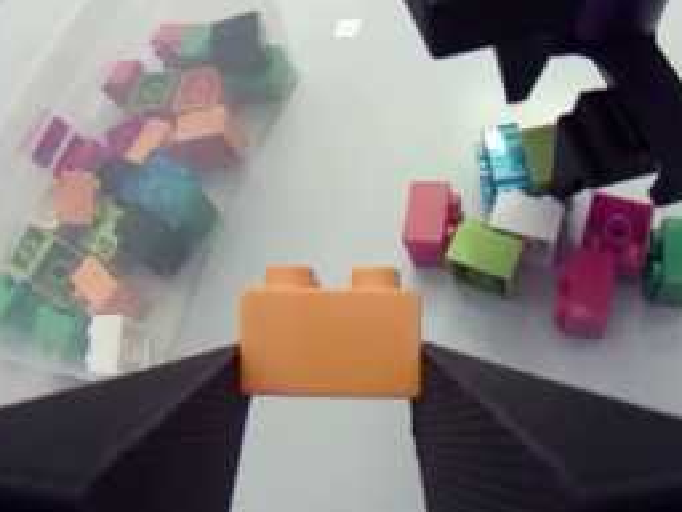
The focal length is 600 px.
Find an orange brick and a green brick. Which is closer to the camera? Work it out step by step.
Orange brick: at (331, 340), depth ~ 9.8 cm
Green brick: at (486, 254), depth ~ 26.0 cm
Compare the depths: 9.8 < 26.0
Closer to the camera: orange brick
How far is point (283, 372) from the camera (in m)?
0.097
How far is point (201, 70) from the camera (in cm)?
29.4
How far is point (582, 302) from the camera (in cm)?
23.5
